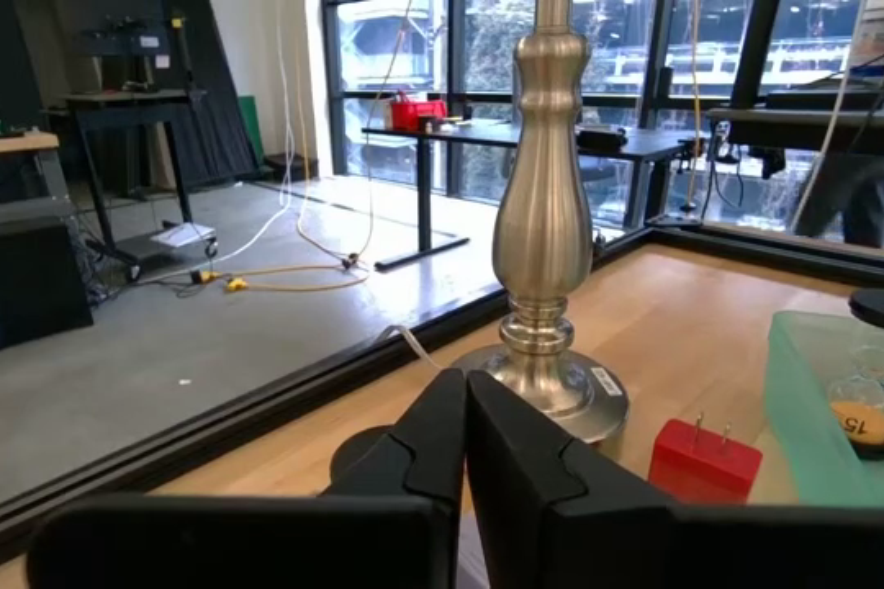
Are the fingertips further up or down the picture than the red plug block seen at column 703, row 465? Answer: In the picture, the fingertips appear further up.
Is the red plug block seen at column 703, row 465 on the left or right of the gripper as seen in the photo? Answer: Right, I think.
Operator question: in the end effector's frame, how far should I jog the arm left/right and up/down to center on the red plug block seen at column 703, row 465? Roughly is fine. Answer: You'd move 14 centimetres right and 11 centimetres down.
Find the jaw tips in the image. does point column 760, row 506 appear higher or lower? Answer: In the image, point column 760, row 506 appears lower than the jaw tips.
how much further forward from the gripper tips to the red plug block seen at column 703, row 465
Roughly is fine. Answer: Close to 12 centimetres.
